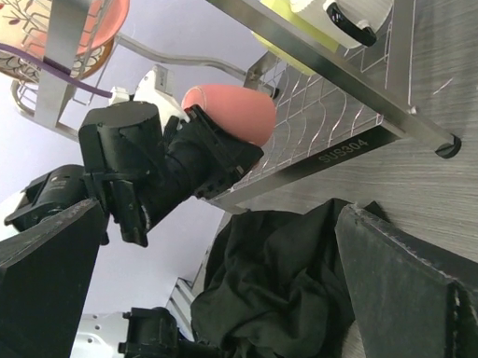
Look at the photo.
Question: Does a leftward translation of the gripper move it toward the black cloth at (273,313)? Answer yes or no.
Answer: No.

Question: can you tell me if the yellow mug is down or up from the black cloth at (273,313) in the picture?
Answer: up

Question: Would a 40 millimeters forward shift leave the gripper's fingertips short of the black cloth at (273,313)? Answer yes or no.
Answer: Yes.

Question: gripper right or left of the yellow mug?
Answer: left

